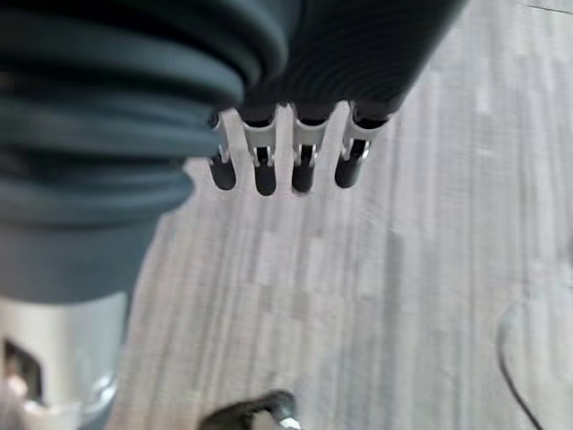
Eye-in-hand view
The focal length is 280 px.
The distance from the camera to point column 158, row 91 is 52 mm.
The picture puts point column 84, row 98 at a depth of 46 mm.
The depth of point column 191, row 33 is 49 mm.
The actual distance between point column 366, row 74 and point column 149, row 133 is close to 62 mm.
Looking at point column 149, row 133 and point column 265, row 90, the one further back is point column 265, row 90.
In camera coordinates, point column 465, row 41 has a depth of 555 mm.
